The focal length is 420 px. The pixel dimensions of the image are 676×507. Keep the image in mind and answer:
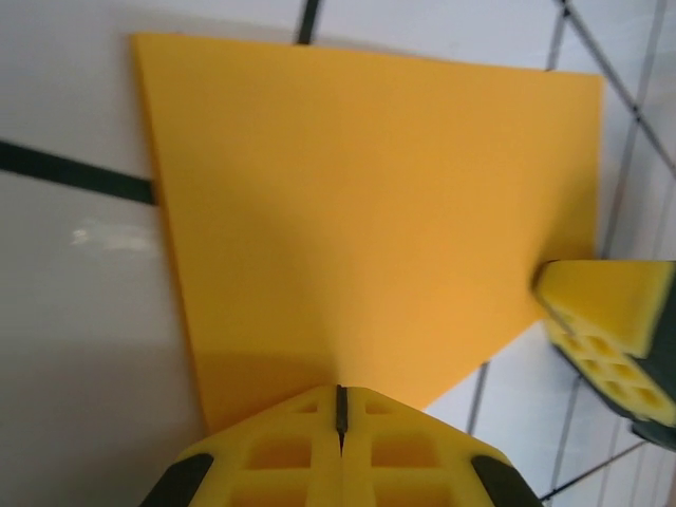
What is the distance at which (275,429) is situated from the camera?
0.236 ft

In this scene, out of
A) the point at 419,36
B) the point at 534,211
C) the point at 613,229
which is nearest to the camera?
the point at 419,36

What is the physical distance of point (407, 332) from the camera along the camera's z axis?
0.115 meters

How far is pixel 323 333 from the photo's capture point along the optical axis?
9.5cm

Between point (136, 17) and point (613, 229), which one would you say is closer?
point (136, 17)

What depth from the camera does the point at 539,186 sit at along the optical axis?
15.3 cm

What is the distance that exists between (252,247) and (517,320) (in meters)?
0.117

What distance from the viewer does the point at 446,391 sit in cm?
13.2

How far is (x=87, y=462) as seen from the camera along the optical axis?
6.7cm

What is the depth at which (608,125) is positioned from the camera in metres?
0.190

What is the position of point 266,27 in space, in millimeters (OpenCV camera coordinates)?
(-13, -42, 76)

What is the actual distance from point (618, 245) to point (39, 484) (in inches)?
10.18

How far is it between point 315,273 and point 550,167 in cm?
11.4

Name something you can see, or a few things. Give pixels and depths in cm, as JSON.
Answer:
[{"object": "paper", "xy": [359, 211], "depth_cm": 9.7}]

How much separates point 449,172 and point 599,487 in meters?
0.276

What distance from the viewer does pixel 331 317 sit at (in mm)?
96

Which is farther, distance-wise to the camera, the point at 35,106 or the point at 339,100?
the point at 339,100

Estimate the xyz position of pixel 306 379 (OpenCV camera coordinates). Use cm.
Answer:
(-0.7, 2.8, 9.4)
